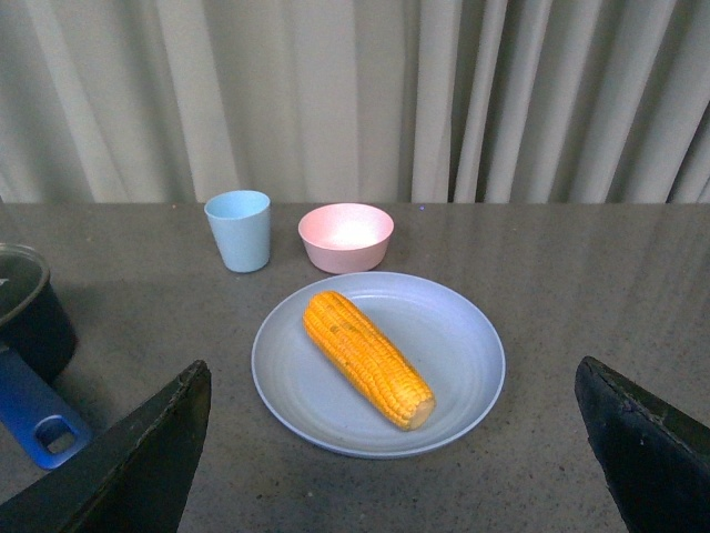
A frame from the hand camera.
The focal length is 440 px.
[request] How far to go forward till I'm level with the corn seen at <346, 335>? Round it.
[reply] Around 0.23m.
